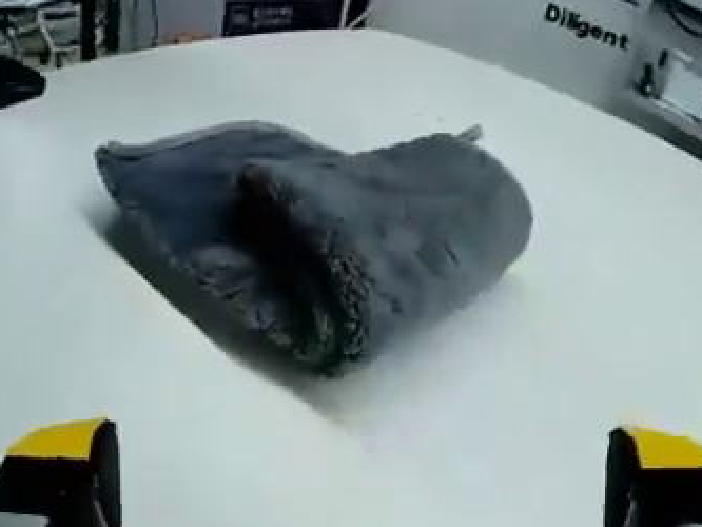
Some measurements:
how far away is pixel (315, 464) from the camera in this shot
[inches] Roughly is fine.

about 7 inches

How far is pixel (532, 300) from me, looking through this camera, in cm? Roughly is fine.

about 30 centimeters

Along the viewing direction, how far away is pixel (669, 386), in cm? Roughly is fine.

about 24 centimeters

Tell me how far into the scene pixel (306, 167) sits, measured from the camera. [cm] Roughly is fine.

about 25 centimeters

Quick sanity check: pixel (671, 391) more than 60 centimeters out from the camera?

no

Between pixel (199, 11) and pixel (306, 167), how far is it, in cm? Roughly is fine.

about 231 centimeters

